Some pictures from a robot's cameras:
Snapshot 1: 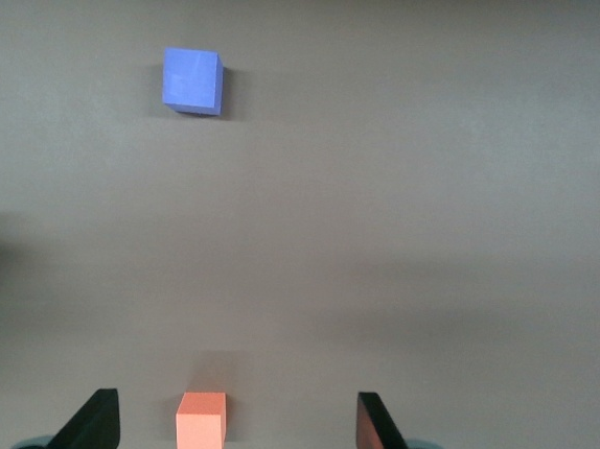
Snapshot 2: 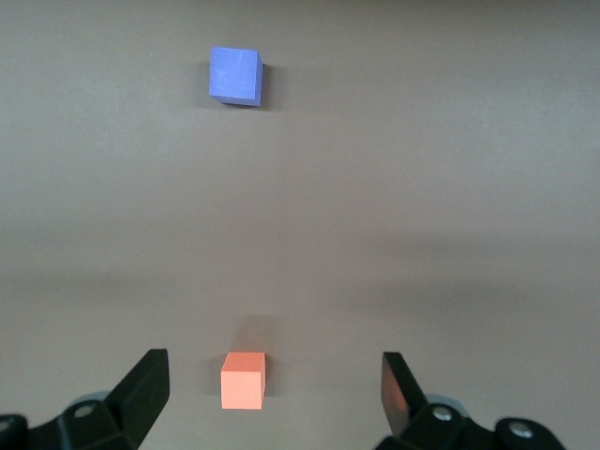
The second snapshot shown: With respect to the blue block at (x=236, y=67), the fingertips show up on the right side of the frame.
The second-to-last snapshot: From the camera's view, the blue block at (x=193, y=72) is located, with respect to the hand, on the left.
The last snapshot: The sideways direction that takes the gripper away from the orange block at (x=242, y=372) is right.
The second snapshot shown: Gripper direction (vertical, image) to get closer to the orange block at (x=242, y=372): down.
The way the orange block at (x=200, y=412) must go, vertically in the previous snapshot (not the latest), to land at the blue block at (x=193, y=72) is up.
